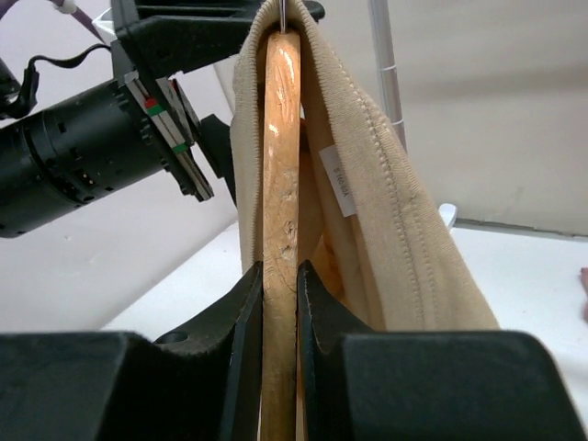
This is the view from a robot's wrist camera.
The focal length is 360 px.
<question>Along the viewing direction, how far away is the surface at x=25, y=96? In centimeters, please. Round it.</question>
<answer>Roughly 20 cm from the viewpoint.</answer>
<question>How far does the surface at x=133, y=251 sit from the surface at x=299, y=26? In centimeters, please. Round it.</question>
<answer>Roughly 73 cm.</answer>
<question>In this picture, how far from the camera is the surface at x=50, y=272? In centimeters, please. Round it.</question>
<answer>Looks like 65 cm.</answer>
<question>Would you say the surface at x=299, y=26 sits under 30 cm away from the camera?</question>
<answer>Yep.</answer>
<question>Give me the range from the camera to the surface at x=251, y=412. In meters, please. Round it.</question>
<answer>Close to 0.09 m.</answer>
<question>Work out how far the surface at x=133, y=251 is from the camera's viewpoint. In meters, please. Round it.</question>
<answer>Somewhere near 0.76 m.</answer>
